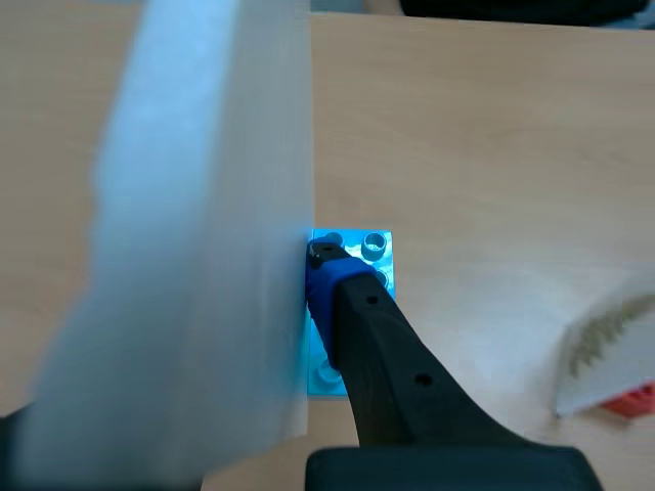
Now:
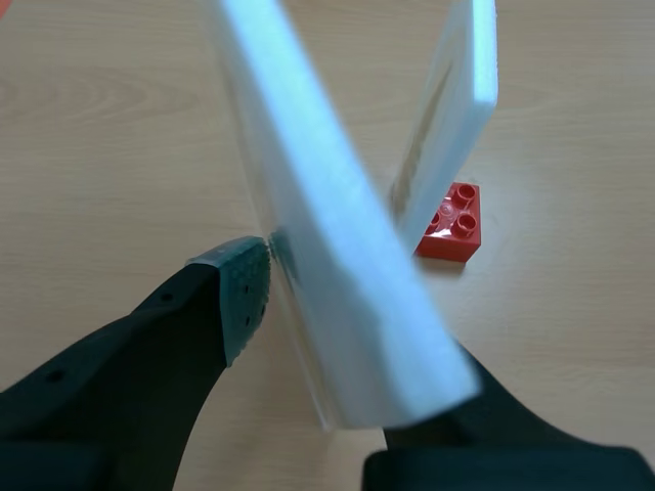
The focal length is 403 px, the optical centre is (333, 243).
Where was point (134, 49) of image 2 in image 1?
[349, 166]
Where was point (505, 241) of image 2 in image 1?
out of view
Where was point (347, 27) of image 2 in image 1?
[529, 171]
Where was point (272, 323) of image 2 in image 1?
hidden
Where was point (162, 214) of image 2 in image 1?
hidden
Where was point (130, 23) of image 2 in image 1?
[347, 142]
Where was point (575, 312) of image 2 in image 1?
out of view
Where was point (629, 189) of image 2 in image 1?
out of view
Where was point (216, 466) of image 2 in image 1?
out of view
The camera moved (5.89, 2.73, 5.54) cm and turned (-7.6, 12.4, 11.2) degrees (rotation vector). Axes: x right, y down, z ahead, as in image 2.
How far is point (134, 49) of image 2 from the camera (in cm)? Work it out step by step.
In image 1: (349, 166)
Lens distortion: small
With the camera's turn undone = (349, 166) rotated by (7.6, -12.4, -11.2) degrees = (239, 114)
Parallax in x = 239 - 134 = 105 px
Pixels from centre = 239 - 333 = -94 px
Depth = (focal length * move right - pixels from centre * move ahead) / parallax = (403 * 5.89 - (-94) * 5.54) / 105 = (2373.67 - (-520.76)) / 105 = 2894.43 / 105 = 27.6 cm
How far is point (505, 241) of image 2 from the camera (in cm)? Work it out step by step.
In image 1: out of view, so can't triangulate
Depth by eye ≈ 20.6 cm
